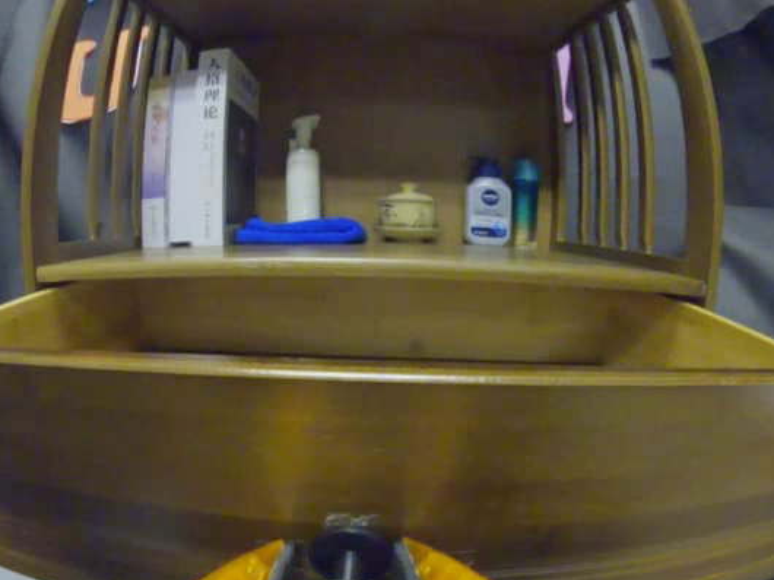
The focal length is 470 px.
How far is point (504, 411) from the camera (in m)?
0.127
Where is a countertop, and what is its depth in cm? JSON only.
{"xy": [368, 263], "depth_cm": 29.8}
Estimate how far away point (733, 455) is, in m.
0.131
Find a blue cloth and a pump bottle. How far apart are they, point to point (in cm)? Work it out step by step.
Blue cloth: at (301, 233), depth ≈ 47.7 cm
Pump bottle: at (303, 170), depth ≈ 54.8 cm
Difference across the image ≈ 12.1 cm
Depth difference = 54.8 − 47.7 = 7.1 cm
Straight-line distance = √(difference across the image² + depth difference²) = √(12.1² + 7.1²) = 14.0 cm
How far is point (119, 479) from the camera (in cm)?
14.2
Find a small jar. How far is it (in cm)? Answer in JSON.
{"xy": [406, 211], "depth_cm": 53.4}
